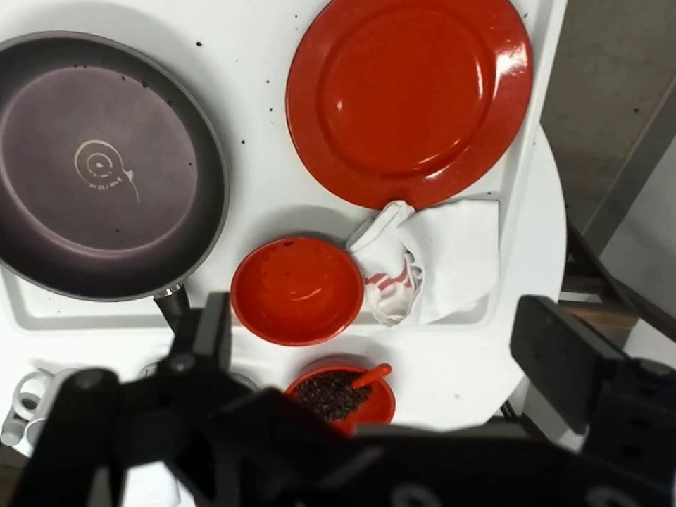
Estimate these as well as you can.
### Suppose the right arm holds the black pan located at (83, 166) and the left arm holds the red bowl located at (298, 280), each across its width. Which arm has its fingers farther apart, left arm or right arm? Answer in JSON.
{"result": "right arm"}

### If a camera held a short fixed distance away must tile images to capture a whole object, which of the red bowl located at (298, 280) or the black pan located at (83, 166) would need fewer tiles? Answer in JSON.
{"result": "the red bowl"}

